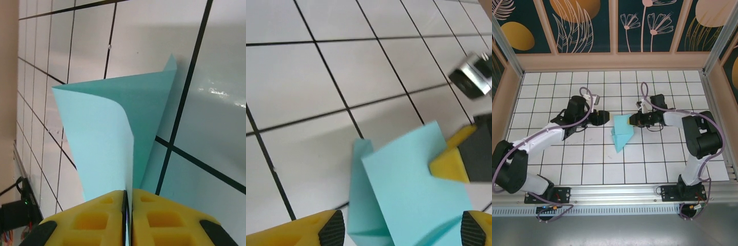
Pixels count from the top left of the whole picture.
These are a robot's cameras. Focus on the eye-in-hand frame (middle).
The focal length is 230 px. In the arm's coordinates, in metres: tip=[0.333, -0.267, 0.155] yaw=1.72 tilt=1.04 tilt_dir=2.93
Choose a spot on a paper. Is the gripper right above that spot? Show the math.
Paper: at (406, 195)
Spot straight below the gripper: (320, 238)
Error right in the image ≈ 0.061 m
Error up in the image ≈ 0.037 m
Image right, in the arm's axes = (cos(yaw), sin(yaw)) = (cos(1.72), sin(1.72)) = (-0.149, 0.989)
Image up, in the arm's axes = (-sin(yaw), cos(yaw)) = (-0.989, -0.149)
Move = error right × image right + error up × image up = 0.061 × (-0.149, 0.989) + 0.037 × (-0.989, -0.149) = (-0.046, 0.055) m
Goal = tip + move = (0.333, -0.267) + (-0.046, 0.055) = (0.287, -0.212) m
Length of the move = √((-0.046)² + 0.055²) = 0.072 m
Lined up (within 0.02 m)? 0.072 ≥ 0.02, so no
